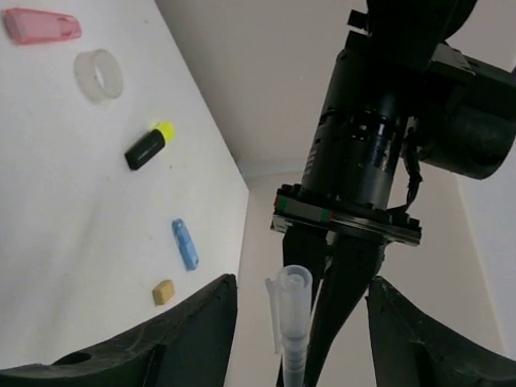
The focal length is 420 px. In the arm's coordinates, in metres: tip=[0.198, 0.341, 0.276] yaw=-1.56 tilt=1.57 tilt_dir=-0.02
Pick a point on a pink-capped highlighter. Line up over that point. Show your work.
Pink-capped highlighter: at (28, 25)
Going straight down, the gripper lands: left of the picture
Gap right in the picture: about -0.001 m
Gap up in the picture: about 0.271 m
Picture right, in the arm's axes = (cos(yaw), sin(yaw)) = (cos(-1.56), sin(-1.56)) = (0.011, -1.000)
Picture up, in the arm's axes = (-sin(yaw), cos(yaw)) = (1.000, 0.011)
Move = gap right * picture right + gap up * picture up = -0.001 * (0.011, -1.000) + 0.271 * (1.000, 0.011) = (0.271, 0.004) m
New position = tip + move = (0.198, 0.341) + (0.271, 0.004) = (0.469, 0.345) m
Distance to move = sqrt(0.271^2 + 0.004^2) = 0.271 m
Lined up already (within 0.02 m)? 0.271 >= 0.02, so no
